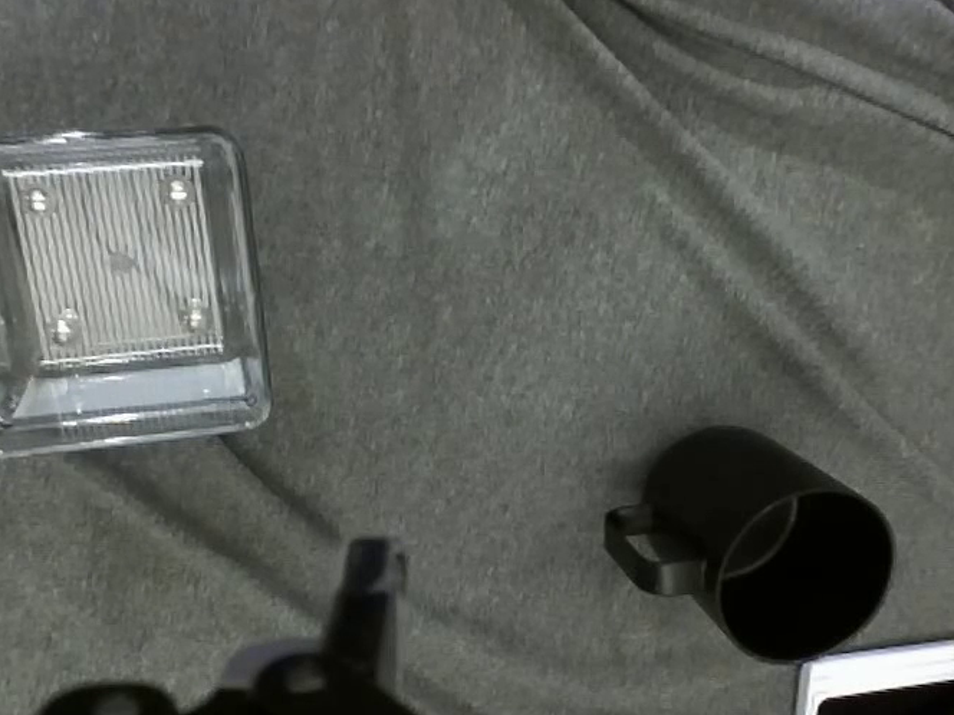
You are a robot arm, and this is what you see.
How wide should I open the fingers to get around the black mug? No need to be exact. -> roughly 8 centimetres
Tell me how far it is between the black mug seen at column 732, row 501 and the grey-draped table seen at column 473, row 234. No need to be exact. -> roughly 17 centimetres
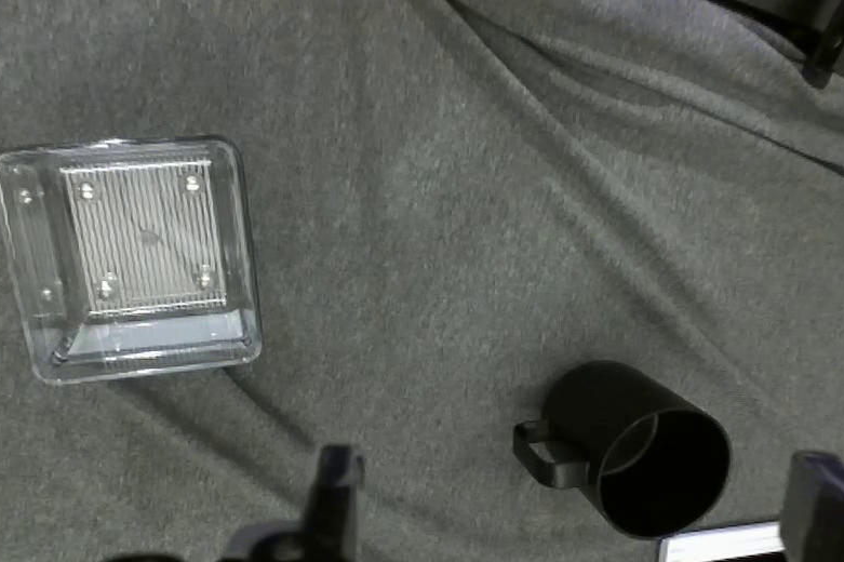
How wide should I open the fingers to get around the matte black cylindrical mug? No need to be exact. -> roughly 8 centimetres
